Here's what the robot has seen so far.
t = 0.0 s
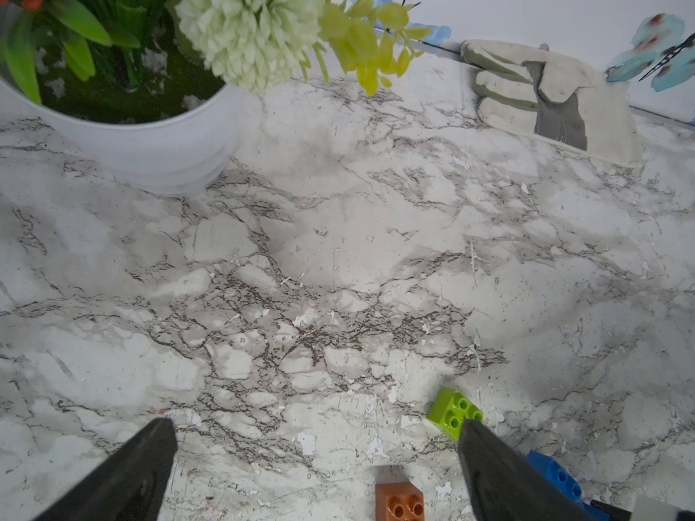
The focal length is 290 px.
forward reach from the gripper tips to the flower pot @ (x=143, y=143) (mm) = 94
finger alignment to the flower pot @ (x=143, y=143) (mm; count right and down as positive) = (-84, -73)
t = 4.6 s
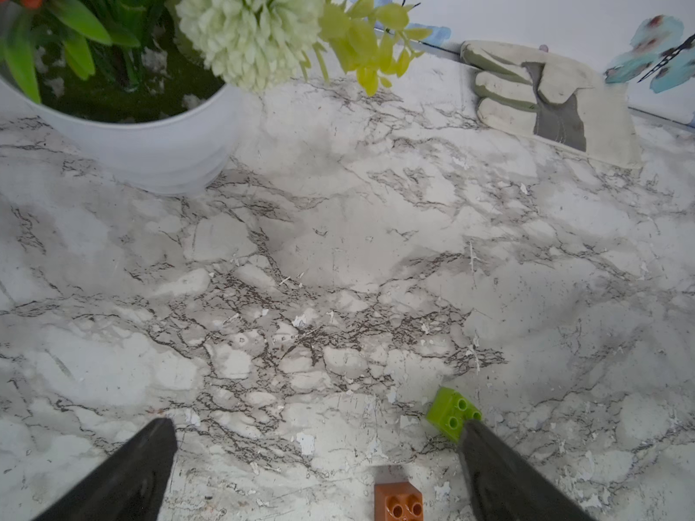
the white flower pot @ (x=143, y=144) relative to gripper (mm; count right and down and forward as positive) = (-84, -73, +95)
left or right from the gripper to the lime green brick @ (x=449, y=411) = right
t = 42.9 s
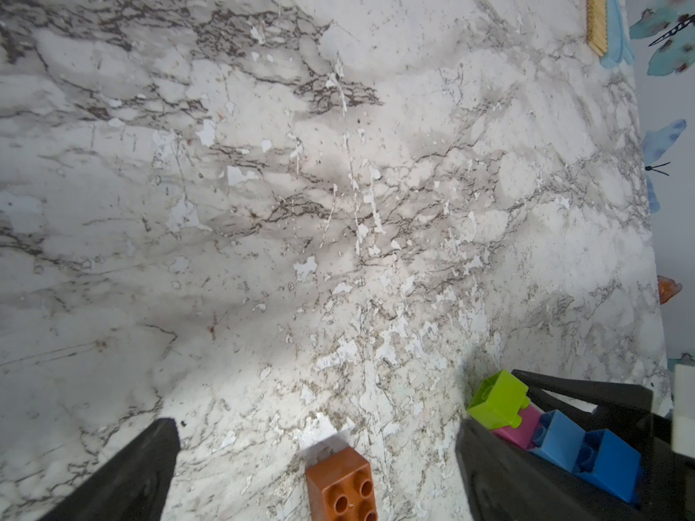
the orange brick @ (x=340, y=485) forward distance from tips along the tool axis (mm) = 26
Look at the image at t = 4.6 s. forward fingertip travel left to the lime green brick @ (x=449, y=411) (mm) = 103
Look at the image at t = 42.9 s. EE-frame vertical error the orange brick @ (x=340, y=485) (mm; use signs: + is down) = +78
